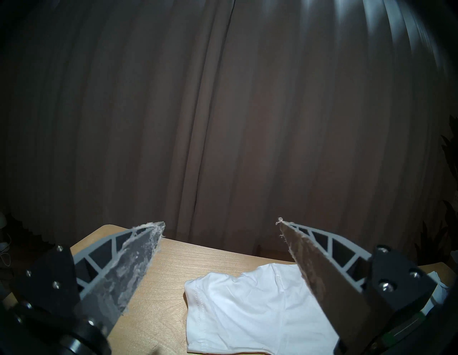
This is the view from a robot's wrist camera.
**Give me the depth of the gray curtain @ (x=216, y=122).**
91.1 cm

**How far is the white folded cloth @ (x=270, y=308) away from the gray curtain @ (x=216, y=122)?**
83.5 cm

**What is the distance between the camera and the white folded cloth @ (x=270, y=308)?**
25.3 cm

